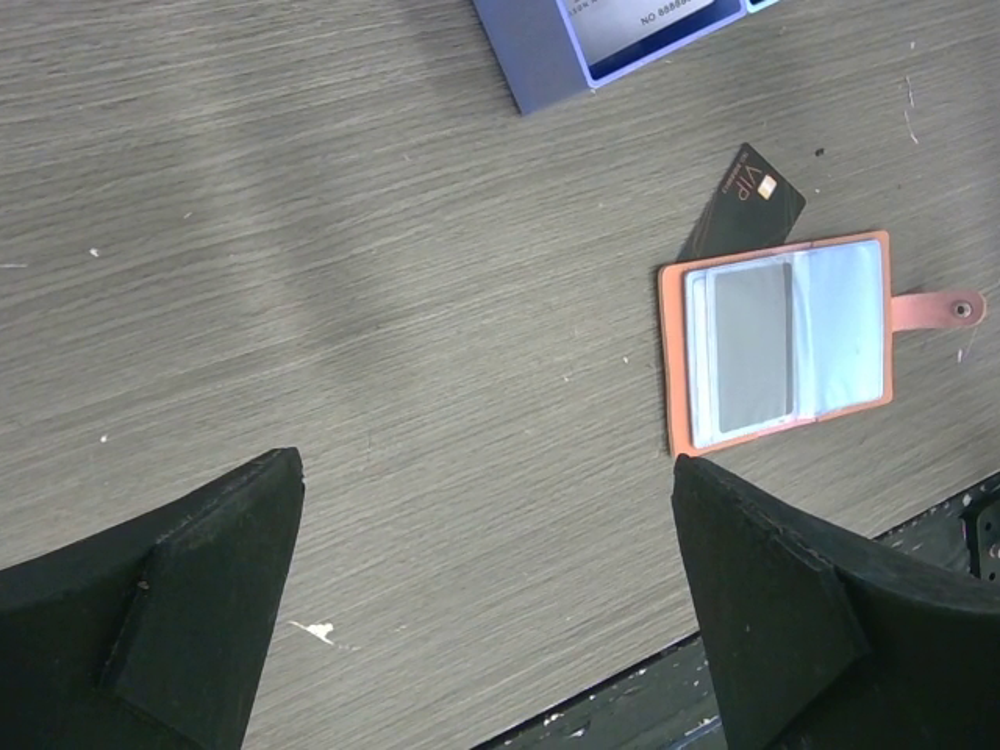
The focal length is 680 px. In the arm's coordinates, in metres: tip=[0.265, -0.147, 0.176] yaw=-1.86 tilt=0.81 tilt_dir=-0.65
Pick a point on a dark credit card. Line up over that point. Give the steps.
Dark credit card: at (757, 203)
Going straight down, the gripper lands at: (360, 373)
Offset right in the image ≈ 0.212 m
Offset up in the image ≈ 0.082 m
Image right, in the arm's axes = (cos(yaw), sin(yaw)) = (cos(-1.86), sin(-1.86)) = (-0.285, -0.958)
Image up, in the arm's axes = (-sin(yaw), cos(yaw)) = (0.958, -0.285)
Move = offset right × image right + offset up × image up = 0.212 × (-0.285, -0.958) + 0.082 × (0.958, -0.285) = (0.018, -0.226) m
New position = tip + move = (0.265, -0.147) + (0.018, -0.226) = (0.283, -0.373) m
Length of the move = √(0.018² + (-0.226)²) = 0.227 m
Lined up before the move (within 0.02 m)? 0.227 ≥ 0.02, so no
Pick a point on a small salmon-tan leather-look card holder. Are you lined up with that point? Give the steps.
Small salmon-tan leather-look card holder: at (785, 316)
Going straight down, the gripper lands at: (360, 373)
Offset right in the image ≈ 0.230 m
Offset up in the image ≈ 0.023 m
Image right, in the arm's axes = (cos(yaw), sin(yaw)) = (cos(-1.86), sin(-1.86)) = (-0.285, -0.958)
Image up, in the arm's axes = (-sin(yaw), cos(yaw)) = (0.958, -0.285)
Move = offset right × image right + offset up × image up = 0.230 × (-0.285, -0.958) + 0.023 × (0.958, -0.285) = (-0.044, -0.227) m
New position = tip + move = (0.265, -0.147) + (-0.044, -0.227) = (0.221, -0.374) m
Length of the move = √((-0.044)² + (-0.227)²) = 0.231 m
Lined up (within 0.02 m)? 0.231 ≥ 0.02, so no
